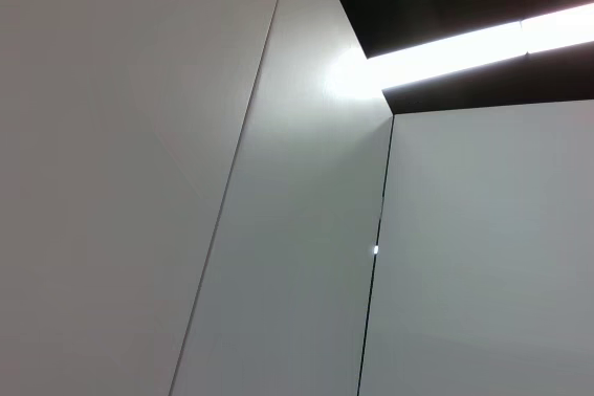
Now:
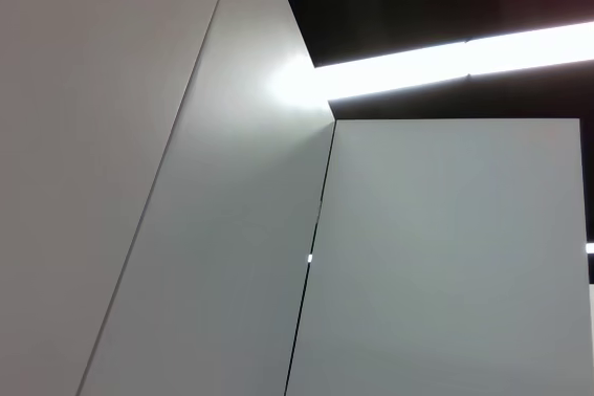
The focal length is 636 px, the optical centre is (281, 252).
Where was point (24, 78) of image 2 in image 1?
[106, 105]
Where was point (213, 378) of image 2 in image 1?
[289, 376]
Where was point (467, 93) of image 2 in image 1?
[526, 72]
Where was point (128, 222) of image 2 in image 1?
[204, 232]
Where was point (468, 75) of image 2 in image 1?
[527, 54]
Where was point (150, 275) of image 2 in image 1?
[226, 280]
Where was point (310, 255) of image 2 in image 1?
[376, 246]
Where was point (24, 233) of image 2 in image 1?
[114, 249]
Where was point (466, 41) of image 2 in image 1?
[521, 20]
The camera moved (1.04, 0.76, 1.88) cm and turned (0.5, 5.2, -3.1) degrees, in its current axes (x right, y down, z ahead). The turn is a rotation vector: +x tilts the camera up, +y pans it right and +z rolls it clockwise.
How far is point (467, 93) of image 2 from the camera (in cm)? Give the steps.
In image 1: (526, 72)
Lens distortion: small
Corrected for the turn = (526, 72) rotated by (-0.5, -5.2, 3.1) degrees = (470, 95)
Shift in x = 470 - 467 = 3 px, too small to triangulate
Depth ~ 283.7 cm
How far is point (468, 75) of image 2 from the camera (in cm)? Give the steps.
In image 1: (527, 54)
Lens distortion: small
Corrected for the turn = (527, 54) rotated by (-0.5, -5.2, 3.1) degrees = (472, 78)
Shift in x = 472 - 468 = 4 px, too small to triangulate
Depth ~ 244.4 cm
